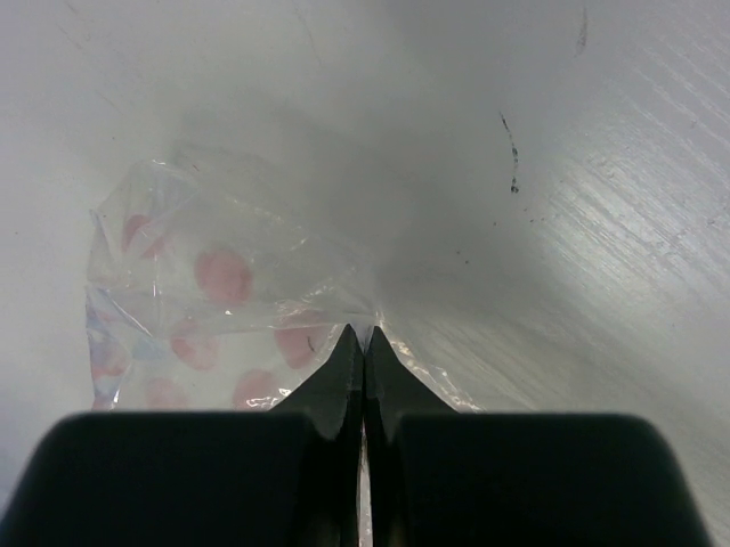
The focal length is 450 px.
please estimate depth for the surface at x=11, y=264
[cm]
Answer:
21.8 centimeters
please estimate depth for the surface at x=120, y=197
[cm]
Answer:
17.8 centimeters
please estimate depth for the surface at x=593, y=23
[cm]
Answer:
11.2 centimeters
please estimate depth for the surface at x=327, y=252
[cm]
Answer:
15.7 centimeters
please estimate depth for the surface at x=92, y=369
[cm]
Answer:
22.2 centimeters
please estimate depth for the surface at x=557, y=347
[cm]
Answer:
14.4 centimeters
